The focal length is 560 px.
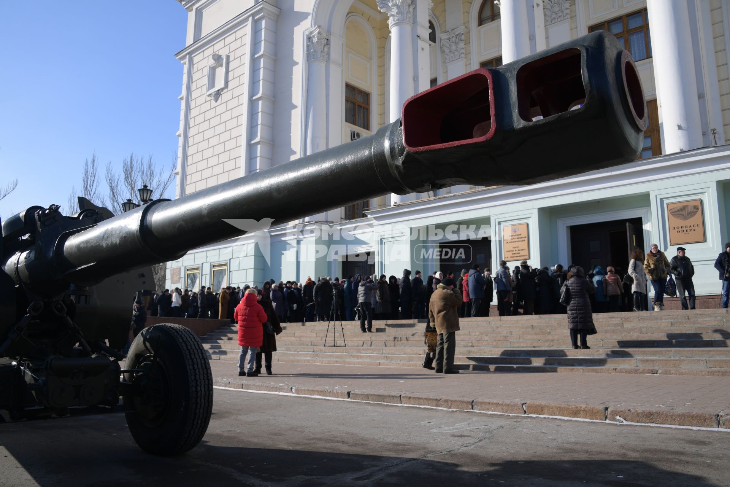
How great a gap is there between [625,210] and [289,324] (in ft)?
36.1

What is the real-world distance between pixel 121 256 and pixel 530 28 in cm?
1861

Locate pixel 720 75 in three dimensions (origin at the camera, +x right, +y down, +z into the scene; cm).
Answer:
(1115, -528, 1772)

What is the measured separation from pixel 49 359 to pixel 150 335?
2.19 feet

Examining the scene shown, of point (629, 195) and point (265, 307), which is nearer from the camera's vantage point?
point (265, 307)

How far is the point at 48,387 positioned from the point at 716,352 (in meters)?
9.67

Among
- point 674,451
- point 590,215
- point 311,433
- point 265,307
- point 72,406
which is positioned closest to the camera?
point 72,406

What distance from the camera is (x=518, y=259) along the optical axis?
1805cm

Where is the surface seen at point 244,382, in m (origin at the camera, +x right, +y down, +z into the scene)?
(-1.95, 2.26, 9.16)

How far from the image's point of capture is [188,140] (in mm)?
29844

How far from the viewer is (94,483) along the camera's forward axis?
339 cm

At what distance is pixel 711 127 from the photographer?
56.5ft

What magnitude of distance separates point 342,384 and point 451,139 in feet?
23.7

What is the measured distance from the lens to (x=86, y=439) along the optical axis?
4797 millimetres

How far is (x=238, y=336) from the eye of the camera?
33.2 feet

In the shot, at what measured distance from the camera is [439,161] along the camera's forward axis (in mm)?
2117

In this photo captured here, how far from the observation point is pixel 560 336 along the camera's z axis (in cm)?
1198

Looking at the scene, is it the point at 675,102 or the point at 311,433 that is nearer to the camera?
the point at 311,433

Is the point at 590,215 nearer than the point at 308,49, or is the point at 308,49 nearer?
the point at 590,215

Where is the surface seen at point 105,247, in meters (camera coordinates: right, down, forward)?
(-1.58, 0.02, 3.43)

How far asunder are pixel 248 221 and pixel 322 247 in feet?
69.7

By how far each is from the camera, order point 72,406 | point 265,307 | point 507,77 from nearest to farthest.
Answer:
point 507,77, point 72,406, point 265,307

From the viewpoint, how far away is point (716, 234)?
14391 millimetres
